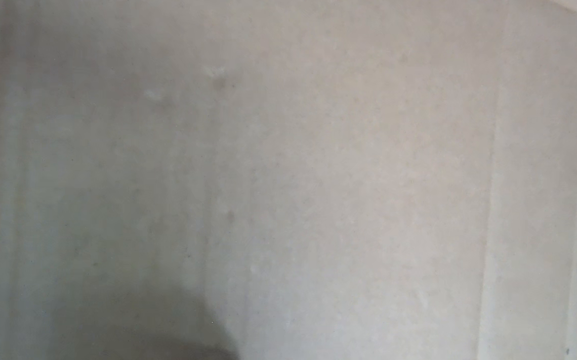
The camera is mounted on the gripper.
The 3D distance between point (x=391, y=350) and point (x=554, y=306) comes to 3.3 inches.
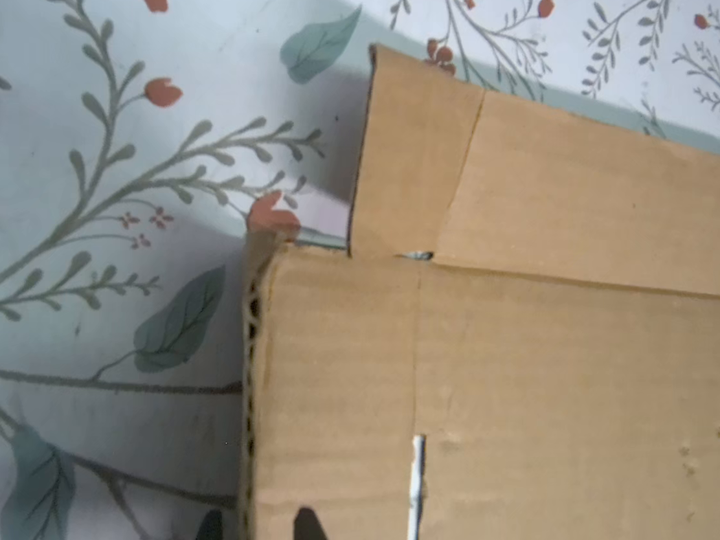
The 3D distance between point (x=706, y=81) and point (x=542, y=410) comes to 5.9 inches.
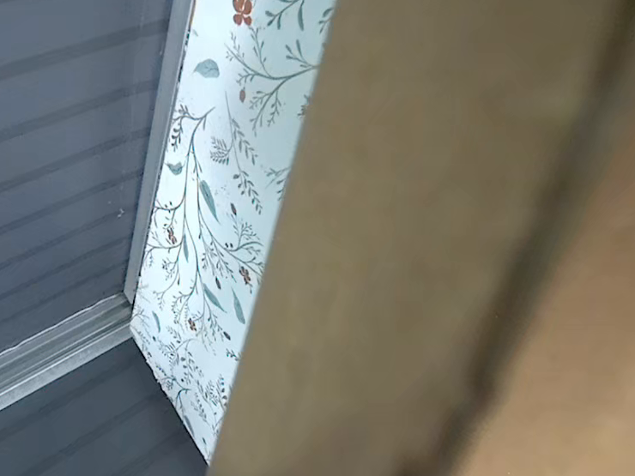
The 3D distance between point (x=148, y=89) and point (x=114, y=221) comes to 7.1 inches.
